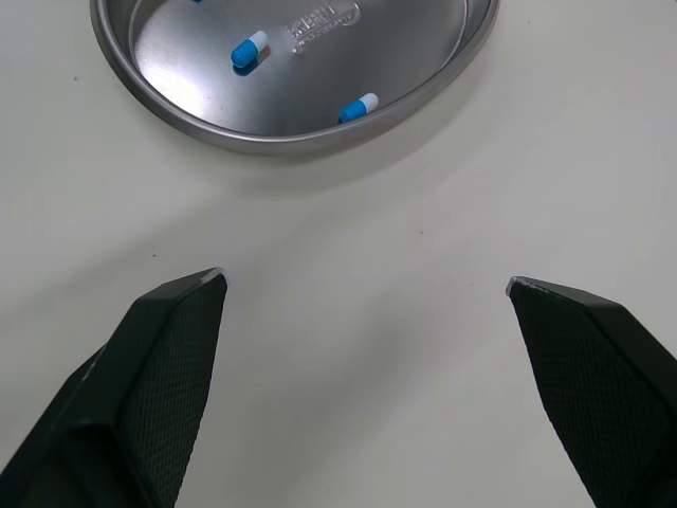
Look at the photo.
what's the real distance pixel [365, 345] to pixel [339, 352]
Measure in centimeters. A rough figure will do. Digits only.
1
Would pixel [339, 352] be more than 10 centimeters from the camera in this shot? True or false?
True.
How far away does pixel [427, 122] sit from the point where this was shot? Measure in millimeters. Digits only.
185
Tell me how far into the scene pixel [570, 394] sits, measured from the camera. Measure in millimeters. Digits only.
77
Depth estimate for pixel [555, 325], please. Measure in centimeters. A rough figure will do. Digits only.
8
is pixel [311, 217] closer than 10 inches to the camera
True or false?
True.
